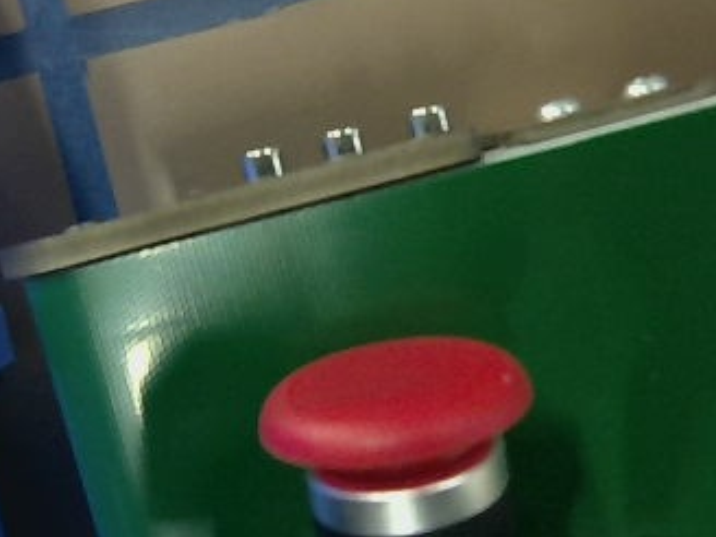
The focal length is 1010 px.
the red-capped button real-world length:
4.2 centimetres
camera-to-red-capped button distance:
15.0 centimetres
